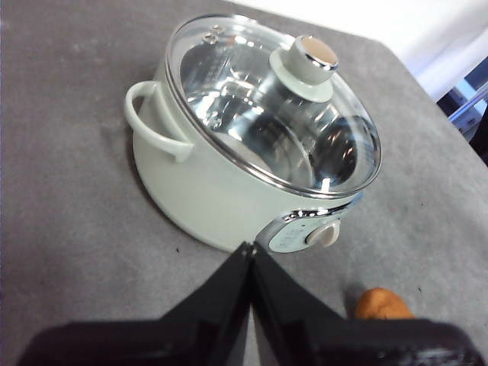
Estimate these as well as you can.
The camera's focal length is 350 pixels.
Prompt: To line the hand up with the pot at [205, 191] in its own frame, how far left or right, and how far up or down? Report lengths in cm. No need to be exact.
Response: 4 centimeters to the left, 4 centimeters down.

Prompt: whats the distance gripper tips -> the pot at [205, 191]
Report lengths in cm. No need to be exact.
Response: Approximately 17 centimeters.

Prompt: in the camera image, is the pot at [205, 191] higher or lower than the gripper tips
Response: Higher.

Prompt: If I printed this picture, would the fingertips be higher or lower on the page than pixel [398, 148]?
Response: Lower.

